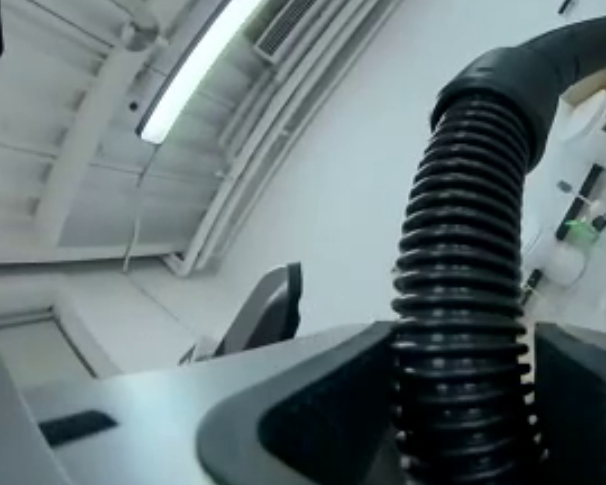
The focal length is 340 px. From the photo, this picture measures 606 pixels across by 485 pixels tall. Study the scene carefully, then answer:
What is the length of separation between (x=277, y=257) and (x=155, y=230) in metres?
1.03

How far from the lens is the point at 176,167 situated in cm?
283.5

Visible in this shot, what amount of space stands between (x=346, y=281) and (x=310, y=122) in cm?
145.6

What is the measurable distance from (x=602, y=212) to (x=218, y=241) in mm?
3226

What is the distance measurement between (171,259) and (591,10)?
4457 millimetres

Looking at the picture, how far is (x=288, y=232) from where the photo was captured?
323.1 cm

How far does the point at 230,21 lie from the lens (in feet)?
6.12

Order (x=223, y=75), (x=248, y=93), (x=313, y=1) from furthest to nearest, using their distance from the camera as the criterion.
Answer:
(x=248, y=93), (x=223, y=75), (x=313, y=1)

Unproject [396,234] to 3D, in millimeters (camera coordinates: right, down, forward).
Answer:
(753, -50, 2812)

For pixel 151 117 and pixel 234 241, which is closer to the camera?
pixel 151 117

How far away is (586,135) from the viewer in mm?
1544

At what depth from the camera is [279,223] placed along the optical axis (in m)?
3.26

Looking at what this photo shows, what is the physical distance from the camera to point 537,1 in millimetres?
2042

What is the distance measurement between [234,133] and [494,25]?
2498 mm

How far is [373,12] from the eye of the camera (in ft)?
8.89

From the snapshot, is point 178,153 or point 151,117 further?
point 178,153

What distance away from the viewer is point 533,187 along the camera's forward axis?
2278 millimetres

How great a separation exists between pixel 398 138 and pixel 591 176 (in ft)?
5.66

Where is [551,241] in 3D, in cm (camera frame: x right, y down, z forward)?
(143.2, 6.4, 167.4)

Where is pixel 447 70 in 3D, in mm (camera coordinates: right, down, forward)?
(1162, -1477, 2498)

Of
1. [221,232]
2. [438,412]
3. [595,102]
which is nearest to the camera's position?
[438,412]

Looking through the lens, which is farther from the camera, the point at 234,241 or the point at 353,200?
the point at 234,241

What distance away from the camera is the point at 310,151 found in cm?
310.3
